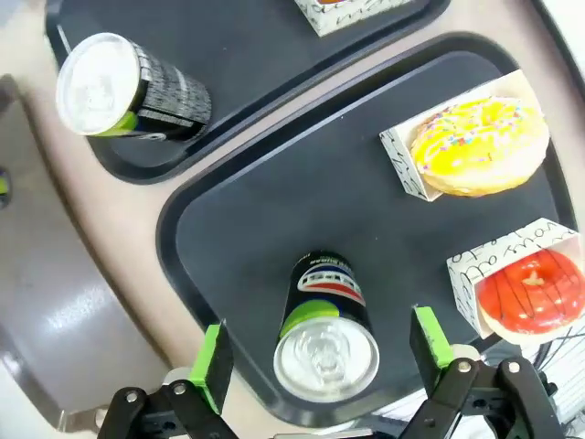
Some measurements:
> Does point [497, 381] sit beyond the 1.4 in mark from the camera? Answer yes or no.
yes
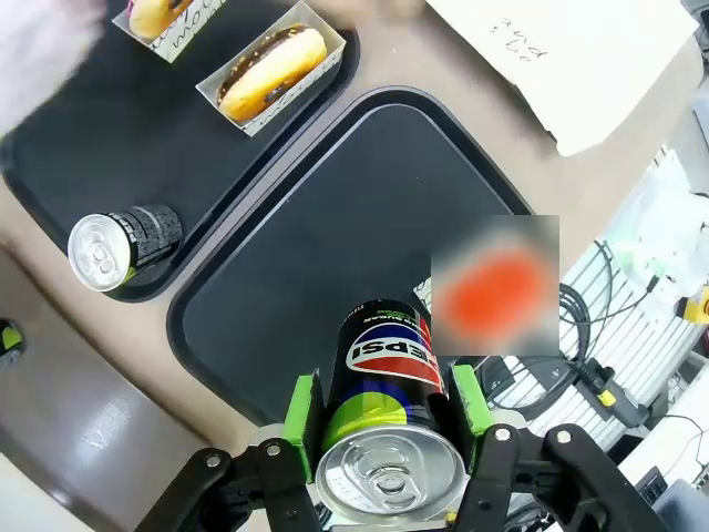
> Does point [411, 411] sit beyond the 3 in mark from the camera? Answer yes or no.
yes
